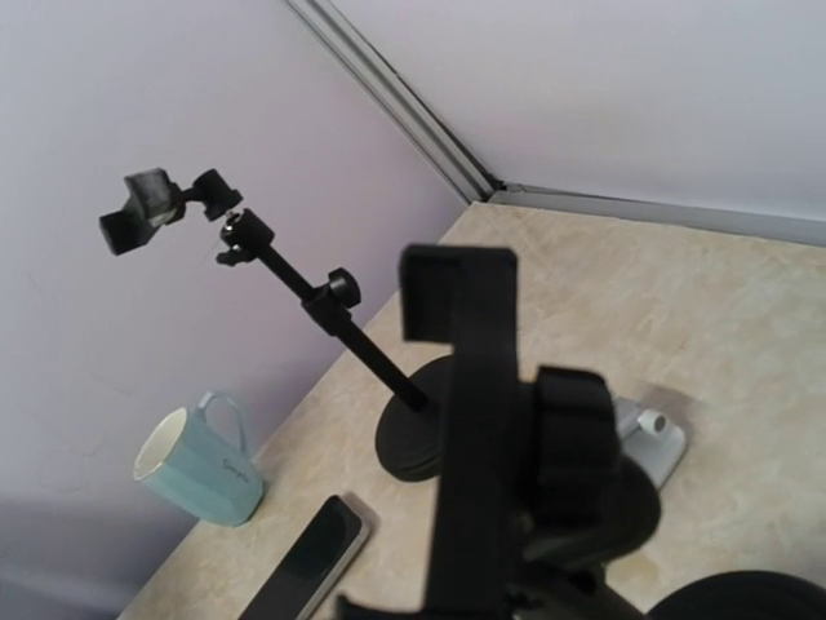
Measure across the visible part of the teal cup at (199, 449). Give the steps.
Real size ≈ 12.3 cm
Opposite edges: (158, 425), (263, 488)
Apparent size = √((263 - 158)² + (488 - 425)²) = 122 px
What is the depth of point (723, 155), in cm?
42.4
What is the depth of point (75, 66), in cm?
59.6
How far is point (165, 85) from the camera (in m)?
0.637
